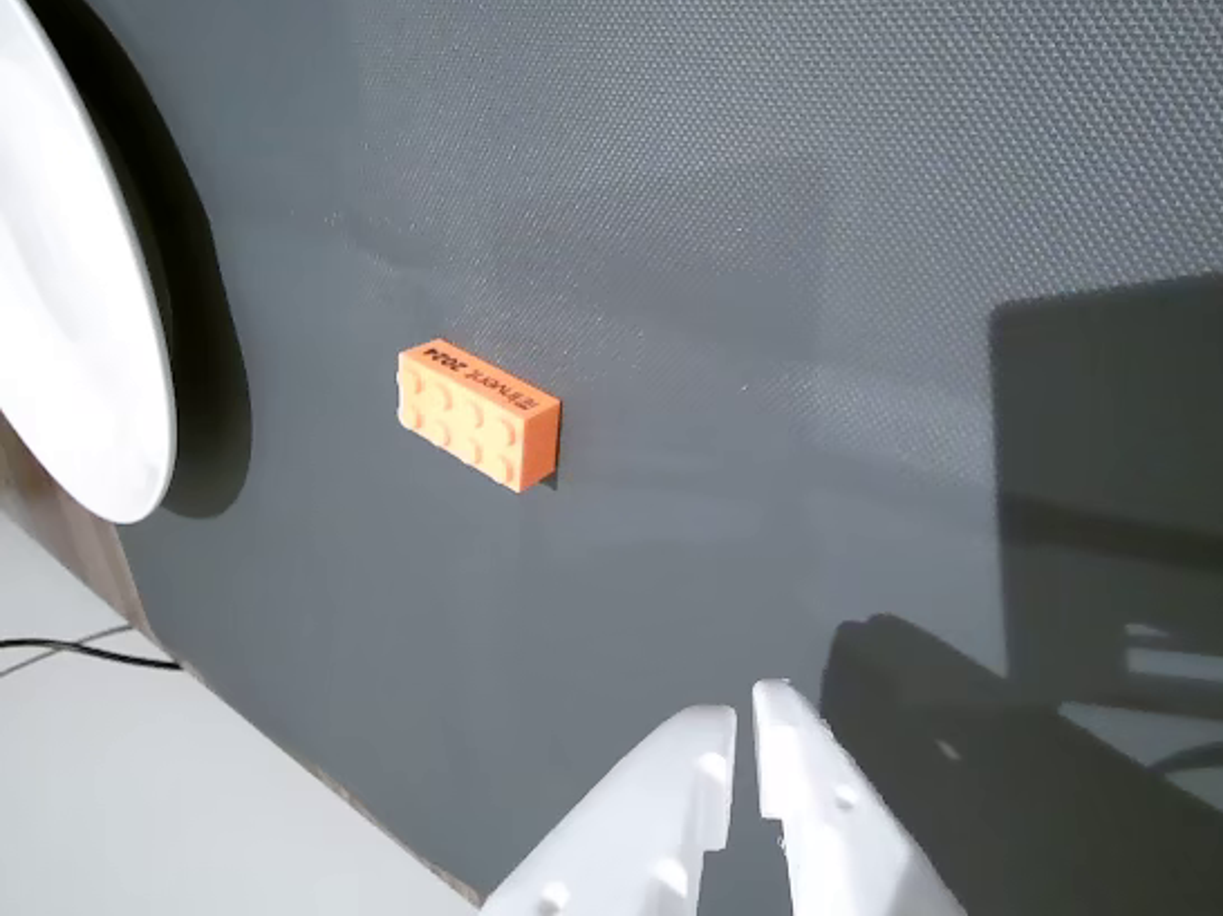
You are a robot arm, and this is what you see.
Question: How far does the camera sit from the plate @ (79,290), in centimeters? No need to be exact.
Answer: 26

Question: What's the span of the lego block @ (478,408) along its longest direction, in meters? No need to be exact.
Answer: 0.04

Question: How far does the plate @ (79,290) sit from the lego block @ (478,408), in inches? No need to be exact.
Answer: 8

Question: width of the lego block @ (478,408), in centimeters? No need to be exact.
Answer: 2

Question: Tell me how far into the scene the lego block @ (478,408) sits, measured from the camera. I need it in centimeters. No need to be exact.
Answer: 15

